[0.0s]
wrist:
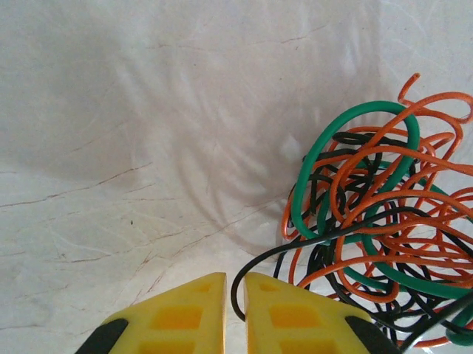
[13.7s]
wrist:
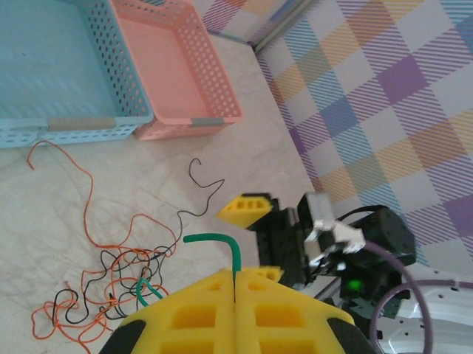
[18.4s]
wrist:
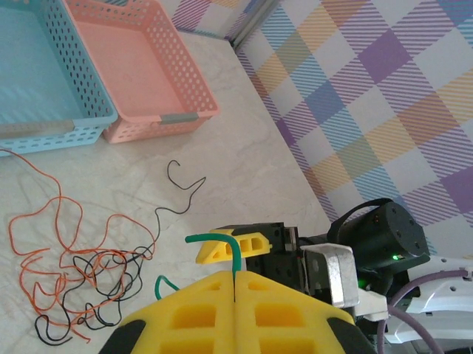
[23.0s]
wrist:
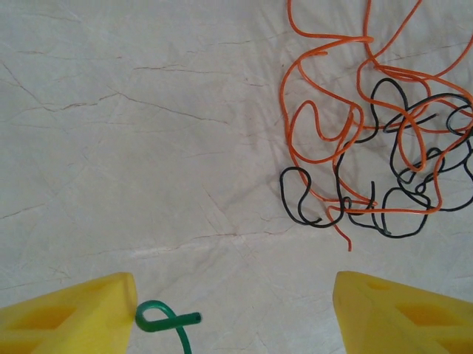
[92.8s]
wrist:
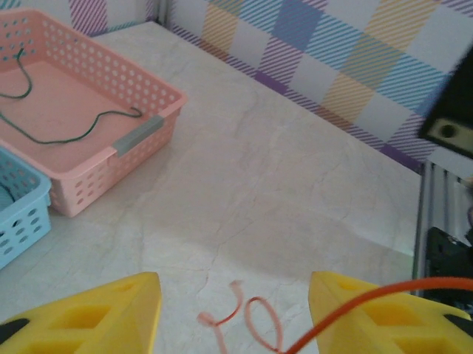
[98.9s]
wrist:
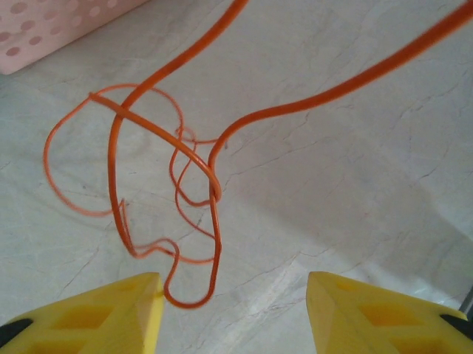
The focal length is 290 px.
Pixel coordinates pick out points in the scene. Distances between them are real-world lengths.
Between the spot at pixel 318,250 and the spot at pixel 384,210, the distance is 8.3 centimeters.
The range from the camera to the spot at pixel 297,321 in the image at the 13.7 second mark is 6.9 centimeters.
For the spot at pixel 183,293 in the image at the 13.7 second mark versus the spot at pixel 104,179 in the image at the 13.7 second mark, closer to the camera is the spot at pixel 183,293 in the image at the 13.7 second mark.
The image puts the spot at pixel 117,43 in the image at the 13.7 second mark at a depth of 45.5 centimeters.
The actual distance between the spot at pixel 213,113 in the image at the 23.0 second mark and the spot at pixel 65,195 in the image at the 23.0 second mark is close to 9.1 centimeters.
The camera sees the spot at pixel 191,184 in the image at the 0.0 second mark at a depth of 9.6 centimeters.
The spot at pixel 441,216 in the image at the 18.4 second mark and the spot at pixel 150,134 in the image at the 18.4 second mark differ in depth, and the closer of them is the spot at pixel 150,134 in the image at the 18.4 second mark.
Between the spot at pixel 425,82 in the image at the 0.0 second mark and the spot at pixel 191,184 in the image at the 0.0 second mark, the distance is 10.3 centimeters.
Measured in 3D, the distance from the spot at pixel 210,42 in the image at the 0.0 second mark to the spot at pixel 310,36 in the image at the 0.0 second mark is 3.4 centimeters.
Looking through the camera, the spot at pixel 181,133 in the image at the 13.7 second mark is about 53.7 centimeters away.
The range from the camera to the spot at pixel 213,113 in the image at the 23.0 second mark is 16.0 centimeters.
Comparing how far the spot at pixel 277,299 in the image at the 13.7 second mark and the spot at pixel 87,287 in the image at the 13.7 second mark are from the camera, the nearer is the spot at pixel 277,299 in the image at the 13.7 second mark.
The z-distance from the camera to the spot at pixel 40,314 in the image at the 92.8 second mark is 6.6 centimeters.
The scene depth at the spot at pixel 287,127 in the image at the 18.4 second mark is 88.1 centimeters.
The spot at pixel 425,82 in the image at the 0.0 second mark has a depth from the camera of 11.7 centimeters.
